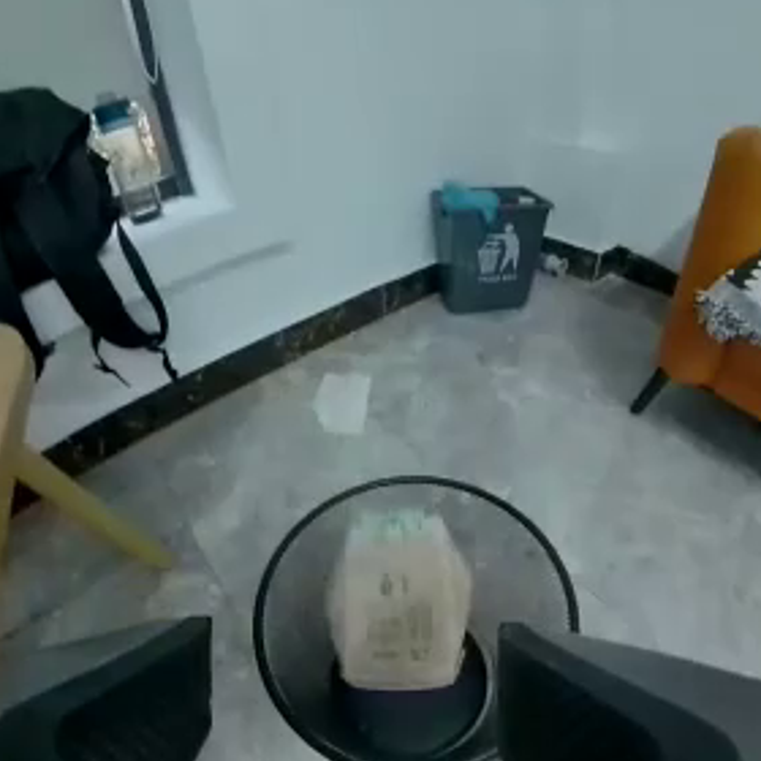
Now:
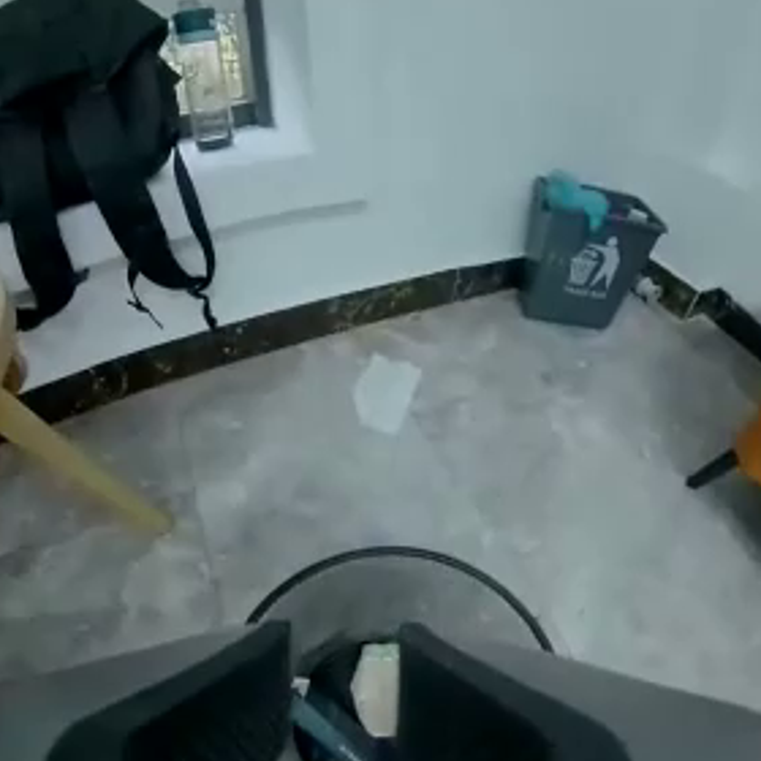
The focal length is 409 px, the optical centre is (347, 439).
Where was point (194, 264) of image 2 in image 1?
[149, 322]
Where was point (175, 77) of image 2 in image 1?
[104, 162]
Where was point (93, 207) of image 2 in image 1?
[53, 284]
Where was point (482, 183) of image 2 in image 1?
[384, 205]
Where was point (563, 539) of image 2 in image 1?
[533, 483]
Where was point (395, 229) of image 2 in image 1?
[319, 260]
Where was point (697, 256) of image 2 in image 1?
[589, 227]
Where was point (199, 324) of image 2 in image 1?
[162, 377]
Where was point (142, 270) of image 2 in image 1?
[103, 335]
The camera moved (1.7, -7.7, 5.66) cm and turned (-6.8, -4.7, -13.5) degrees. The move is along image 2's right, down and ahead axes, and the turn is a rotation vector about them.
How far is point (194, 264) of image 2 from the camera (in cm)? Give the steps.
Match in image 1: (149, 322)
Lens distortion: too large to triangulate
Depth ≈ 62.5 cm
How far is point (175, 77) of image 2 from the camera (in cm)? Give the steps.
Match in image 1: (104, 162)
Lens distortion: too large to triangulate
Depth ≈ 47.7 cm
